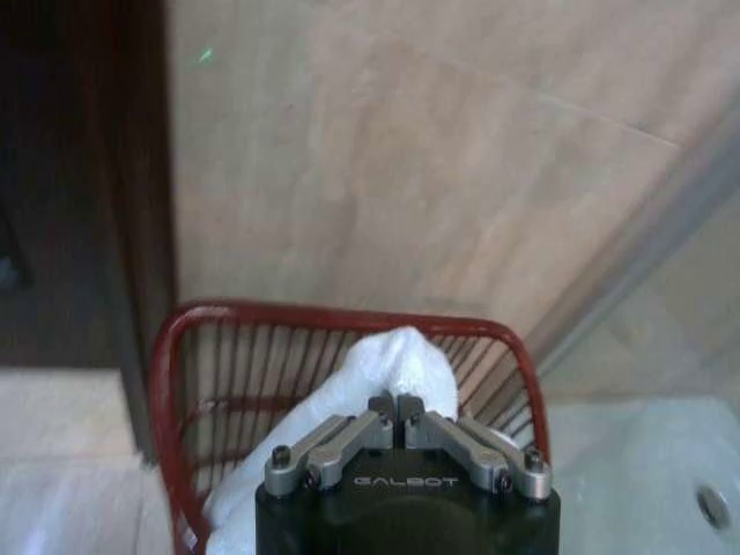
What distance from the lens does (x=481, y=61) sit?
11.46 inches

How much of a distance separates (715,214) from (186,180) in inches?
19.25

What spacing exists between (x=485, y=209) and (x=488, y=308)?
135 mm

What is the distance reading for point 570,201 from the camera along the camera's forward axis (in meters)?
0.399

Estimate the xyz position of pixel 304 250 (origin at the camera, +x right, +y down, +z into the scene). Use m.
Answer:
(-0.071, -0.022, 0.374)

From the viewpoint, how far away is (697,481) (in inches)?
15.08

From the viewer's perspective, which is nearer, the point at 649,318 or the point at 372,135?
the point at 372,135

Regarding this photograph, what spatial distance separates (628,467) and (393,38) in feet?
1.469

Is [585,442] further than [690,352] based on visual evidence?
Yes

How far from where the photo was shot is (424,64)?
28.5 cm

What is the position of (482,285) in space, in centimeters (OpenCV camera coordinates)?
(12.9, 0.5, 45.6)

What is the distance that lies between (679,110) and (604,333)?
0.659 feet

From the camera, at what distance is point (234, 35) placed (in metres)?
0.248

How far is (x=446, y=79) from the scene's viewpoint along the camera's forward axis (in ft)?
0.967

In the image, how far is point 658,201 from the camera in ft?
1.309

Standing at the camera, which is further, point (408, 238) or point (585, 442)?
point (585, 442)

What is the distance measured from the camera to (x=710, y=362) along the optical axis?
37.3 cm
